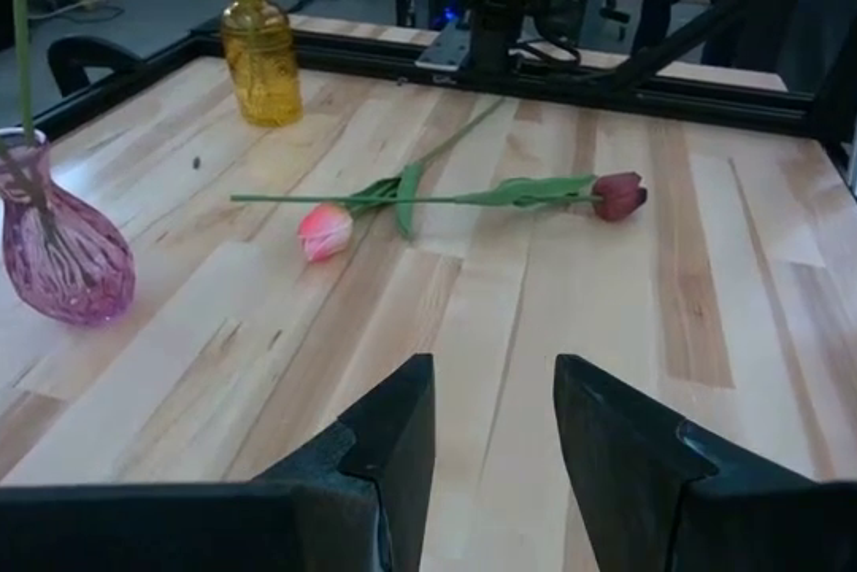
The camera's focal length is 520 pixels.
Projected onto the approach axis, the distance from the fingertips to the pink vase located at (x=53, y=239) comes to 0.167m.
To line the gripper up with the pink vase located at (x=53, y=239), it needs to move 0.221m left.
